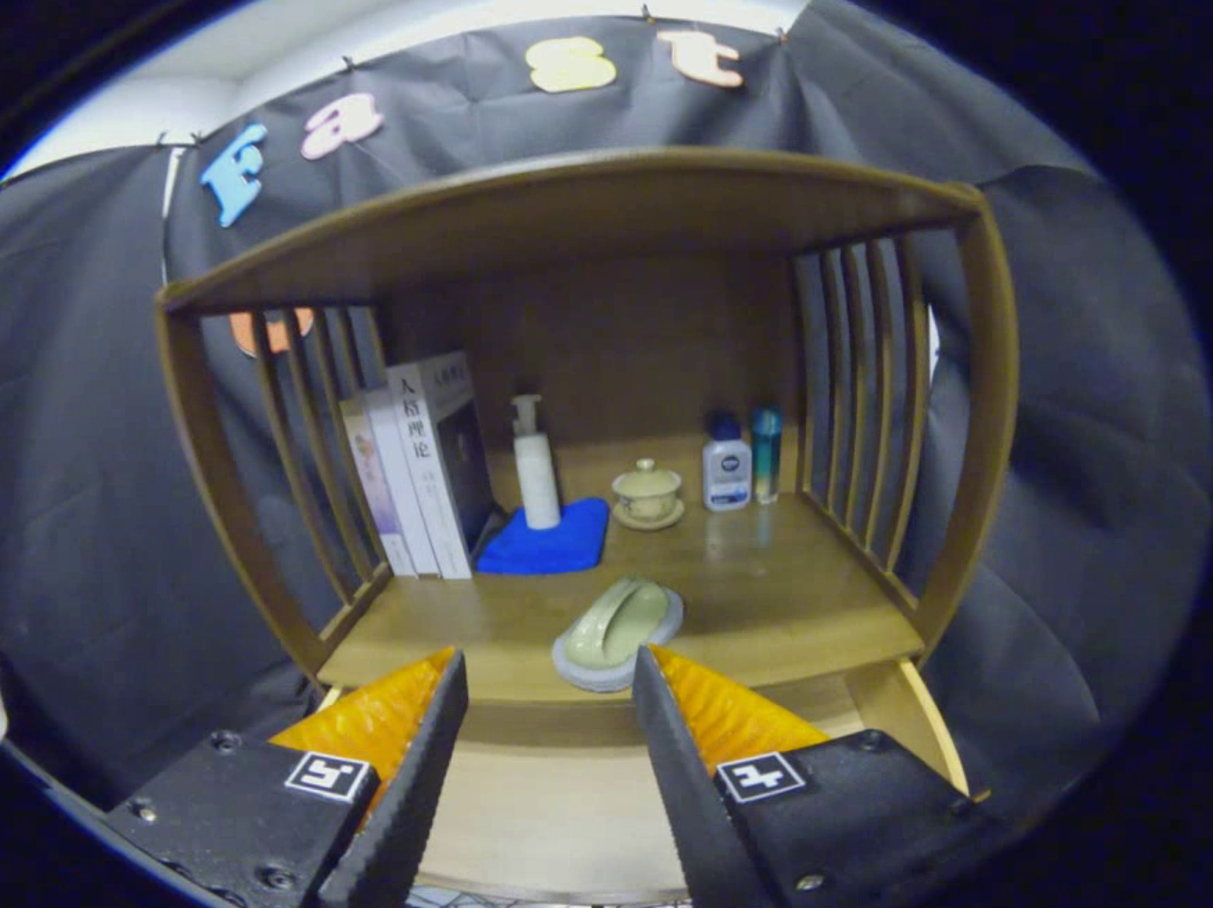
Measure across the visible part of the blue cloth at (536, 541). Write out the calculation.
Real size ≈ 14.6 cm
Edge pixels: (484, 551), (604, 530)
Size in the image = √((604 - 484)² + (551 - 530)²) = 122 px
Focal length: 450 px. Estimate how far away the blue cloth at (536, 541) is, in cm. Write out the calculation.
Depth = focal length · real size / size in the image = 450 · 14.6 / 122 = 53.9 cm
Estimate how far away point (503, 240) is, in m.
0.33
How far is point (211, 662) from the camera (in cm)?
77.1
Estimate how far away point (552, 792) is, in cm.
31.1
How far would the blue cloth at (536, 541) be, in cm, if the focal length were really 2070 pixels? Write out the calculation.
Depth = focal length · real size / size in the image = 2070 · 14.6 / 122 = 247.7 cm
